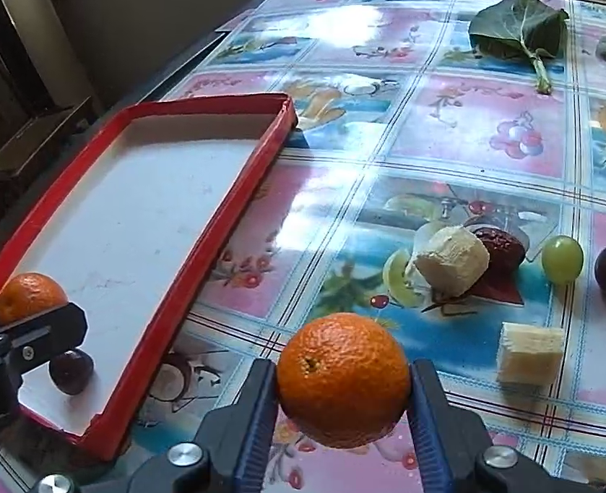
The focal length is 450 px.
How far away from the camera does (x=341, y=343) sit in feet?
0.341

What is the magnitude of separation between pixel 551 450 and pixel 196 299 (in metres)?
0.212

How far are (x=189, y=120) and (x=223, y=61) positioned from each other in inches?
6.21

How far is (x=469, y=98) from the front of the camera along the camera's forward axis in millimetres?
338

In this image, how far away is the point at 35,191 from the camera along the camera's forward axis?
425 millimetres

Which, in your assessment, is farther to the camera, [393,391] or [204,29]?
[204,29]

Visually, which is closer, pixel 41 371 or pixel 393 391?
pixel 393 391

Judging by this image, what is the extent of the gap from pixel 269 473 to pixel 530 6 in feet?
1.704

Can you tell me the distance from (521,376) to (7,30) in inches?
78.72

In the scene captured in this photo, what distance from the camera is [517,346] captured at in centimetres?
16.9

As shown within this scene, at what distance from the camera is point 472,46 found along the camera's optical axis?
407mm

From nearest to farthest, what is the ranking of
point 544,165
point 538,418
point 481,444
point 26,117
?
1. point 481,444
2. point 538,418
3. point 544,165
4. point 26,117

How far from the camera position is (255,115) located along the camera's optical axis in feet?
1.219

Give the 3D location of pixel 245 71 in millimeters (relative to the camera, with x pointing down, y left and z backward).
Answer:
(-197, 67, -475)

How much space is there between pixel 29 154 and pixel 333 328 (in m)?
1.475

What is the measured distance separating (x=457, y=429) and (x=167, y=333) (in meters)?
0.188

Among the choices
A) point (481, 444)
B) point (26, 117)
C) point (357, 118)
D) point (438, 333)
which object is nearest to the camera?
point (481, 444)

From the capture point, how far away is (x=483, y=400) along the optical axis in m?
0.182

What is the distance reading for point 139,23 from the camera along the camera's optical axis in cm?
158.7

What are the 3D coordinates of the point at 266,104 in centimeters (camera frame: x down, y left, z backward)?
(-11.9, 3.2, -36.1)

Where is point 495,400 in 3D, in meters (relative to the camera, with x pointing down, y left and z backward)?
(0.070, -0.086, -0.179)

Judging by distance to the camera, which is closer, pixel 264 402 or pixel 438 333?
pixel 264 402

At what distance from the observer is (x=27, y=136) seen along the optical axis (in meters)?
1.362
